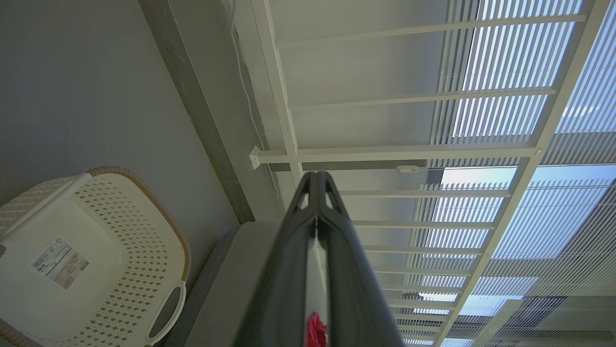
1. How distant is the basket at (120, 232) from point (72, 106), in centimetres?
24 centimetres.
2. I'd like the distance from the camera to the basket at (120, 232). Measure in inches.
17 inches.
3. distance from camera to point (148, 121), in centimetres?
54 centimetres.
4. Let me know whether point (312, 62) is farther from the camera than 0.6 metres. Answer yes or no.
Yes.
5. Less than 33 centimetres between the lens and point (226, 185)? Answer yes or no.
No.
